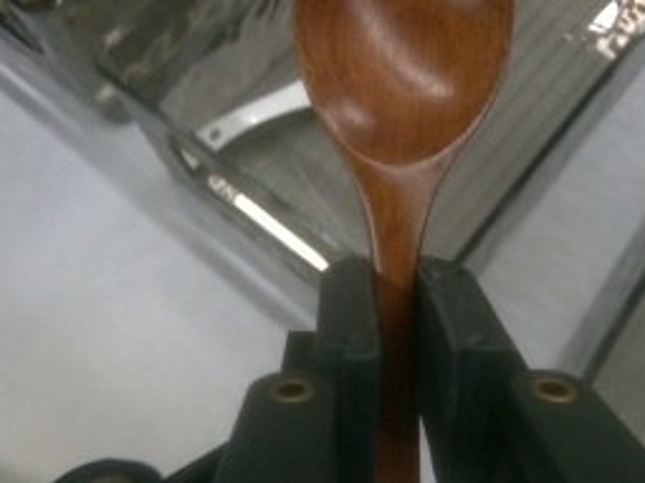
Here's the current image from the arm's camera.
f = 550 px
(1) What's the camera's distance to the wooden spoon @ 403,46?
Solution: 3.3 in
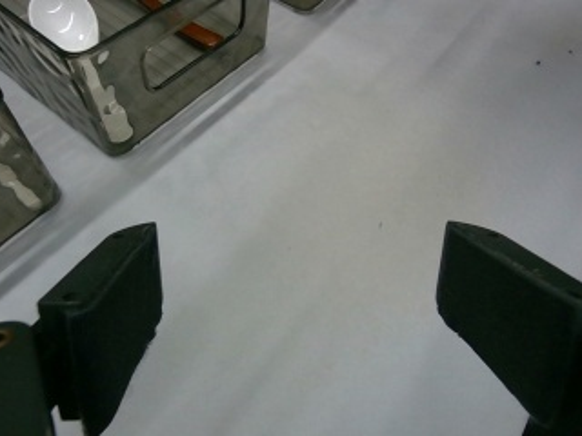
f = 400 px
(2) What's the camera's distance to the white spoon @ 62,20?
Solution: 10.3 in
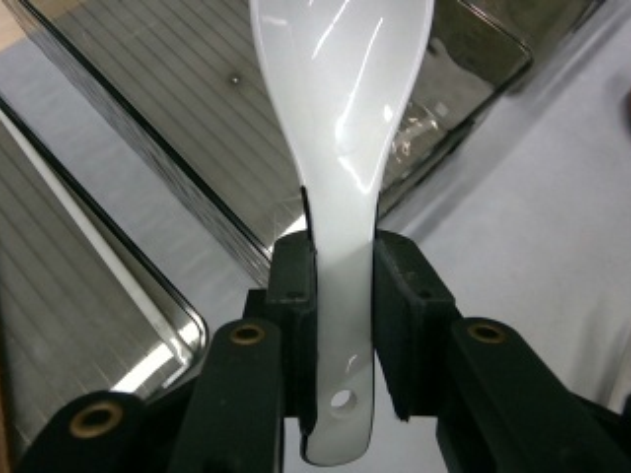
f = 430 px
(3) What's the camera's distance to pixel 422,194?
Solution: 9.9 in
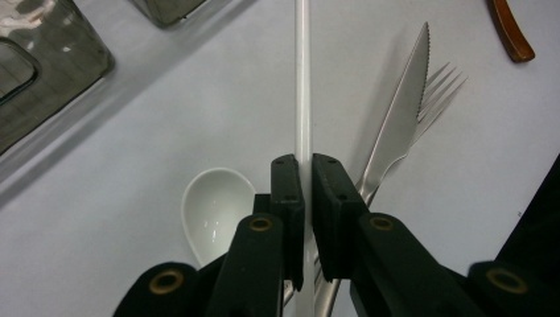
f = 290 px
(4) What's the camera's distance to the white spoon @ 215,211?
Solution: 6.7 in
